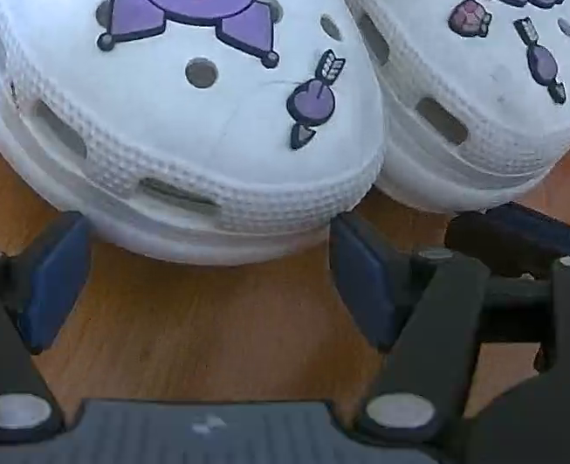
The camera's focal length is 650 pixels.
the point at (x=175, y=238) z distance from camera	15.4 centimeters
nearer item, the point at (x=59, y=273) vs the point at (x=237, y=253)	the point at (x=59, y=273)
foreground pick, the point at (x=84, y=94) vs the point at (x=216, y=336)	the point at (x=84, y=94)
the point at (x=471, y=156) depth estimate	18.4 centimeters
depth reading for the point at (x=42, y=36)	13.8 centimeters
real distance the point at (x=59, y=273) to the point at (x=237, y=253)	5.7 centimeters
